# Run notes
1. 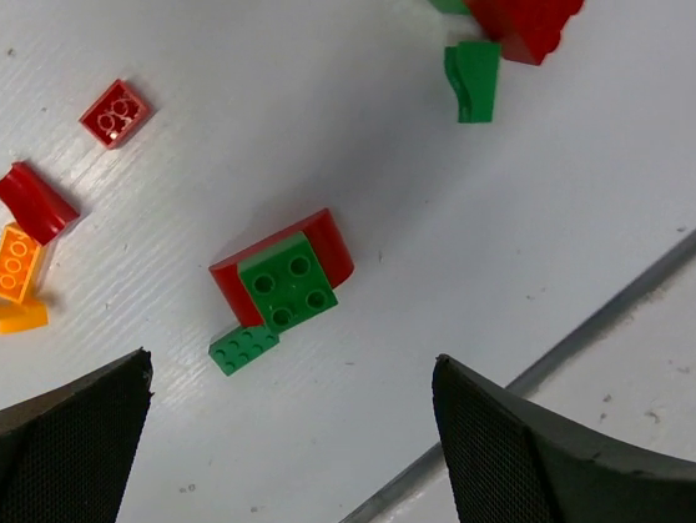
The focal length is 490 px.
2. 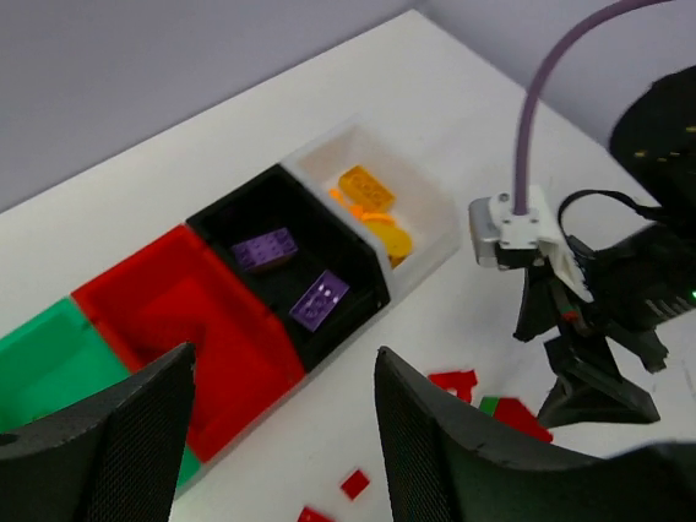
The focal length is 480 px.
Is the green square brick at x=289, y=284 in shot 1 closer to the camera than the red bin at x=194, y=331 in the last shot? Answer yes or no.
Yes
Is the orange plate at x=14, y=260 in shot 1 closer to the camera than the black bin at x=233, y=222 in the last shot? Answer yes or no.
Yes
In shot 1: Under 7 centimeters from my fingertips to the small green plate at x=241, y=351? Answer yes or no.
No
